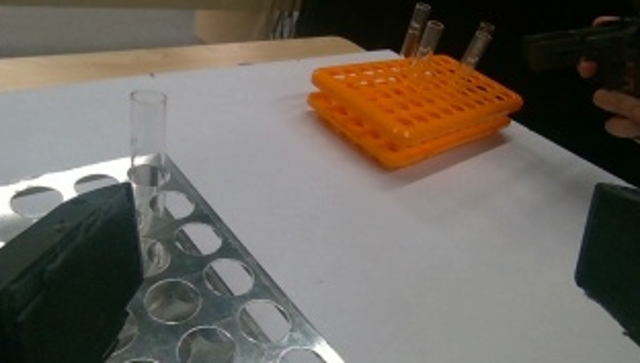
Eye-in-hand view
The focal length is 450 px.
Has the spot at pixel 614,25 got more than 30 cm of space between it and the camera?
Yes
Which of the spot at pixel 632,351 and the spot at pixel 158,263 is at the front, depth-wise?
The spot at pixel 158,263
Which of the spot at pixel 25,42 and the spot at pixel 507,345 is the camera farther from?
The spot at pixel 25,42
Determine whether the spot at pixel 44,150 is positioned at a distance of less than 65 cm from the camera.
Yes
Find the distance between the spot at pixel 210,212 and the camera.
Approximately 19.9 cm
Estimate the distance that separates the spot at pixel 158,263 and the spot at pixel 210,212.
Approximately 3.8 cm
